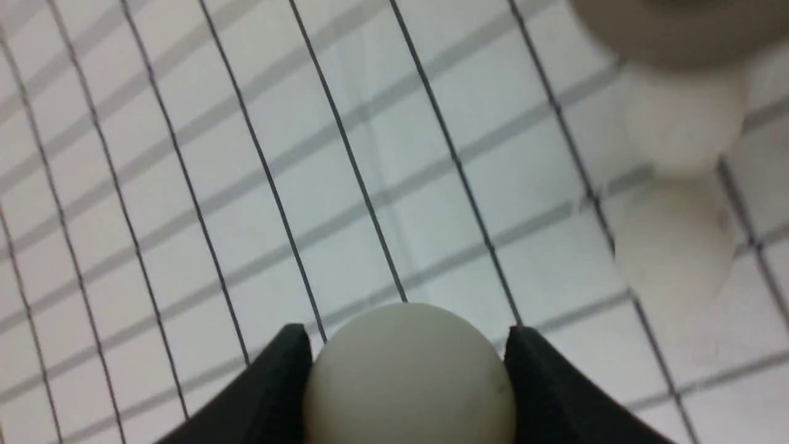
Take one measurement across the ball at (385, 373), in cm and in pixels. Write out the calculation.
Real span ≈ 3.8 cm
Endpoints: (310, 373), (507, 373)
Span in the image = 507 - 310 = 197 px
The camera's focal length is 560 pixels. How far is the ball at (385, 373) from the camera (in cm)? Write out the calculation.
Distance = focal length × real span / span in the image = 560 × 3.8 / 197 = 10.8 cm
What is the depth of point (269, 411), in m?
0.084
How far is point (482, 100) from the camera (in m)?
0.221
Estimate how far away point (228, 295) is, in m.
0.264
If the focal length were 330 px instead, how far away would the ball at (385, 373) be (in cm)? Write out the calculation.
Distance = focal length × real span / span in the image = 330 × 3.8 / 197 = 6.4 cm
